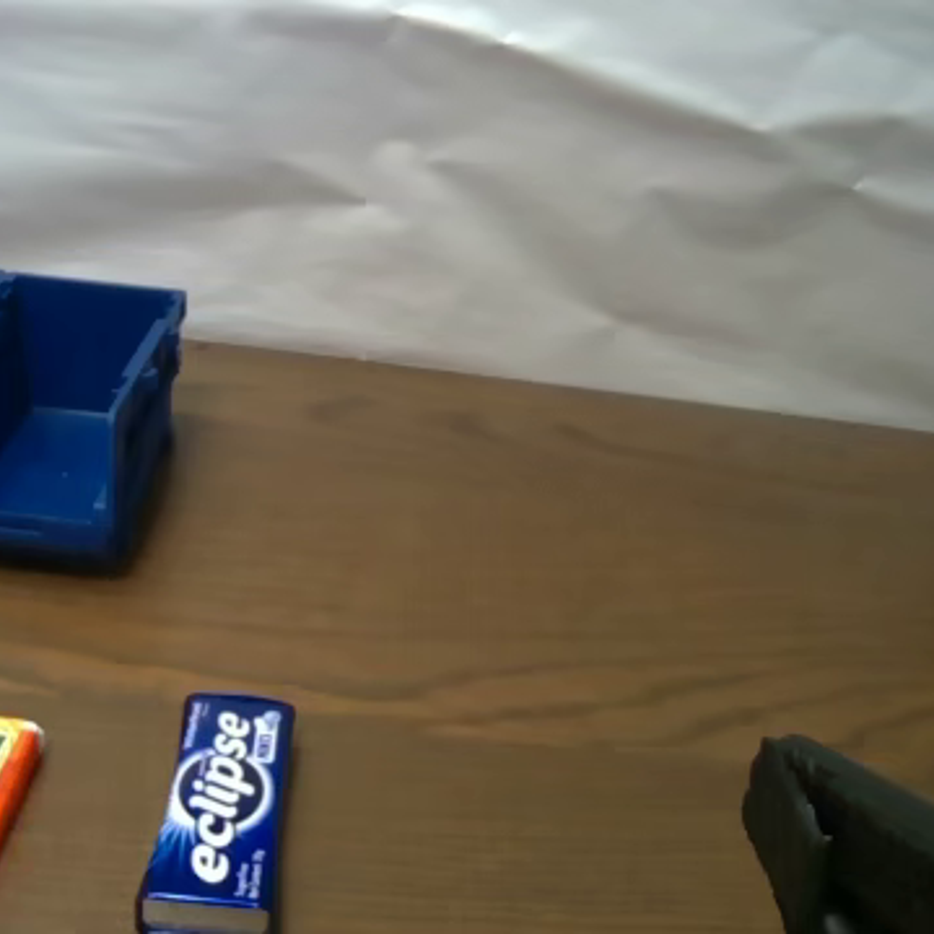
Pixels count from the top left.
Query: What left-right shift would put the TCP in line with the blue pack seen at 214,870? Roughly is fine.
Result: Just about 4cm to the left.
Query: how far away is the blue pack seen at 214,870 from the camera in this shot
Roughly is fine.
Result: I'd say 24cm.
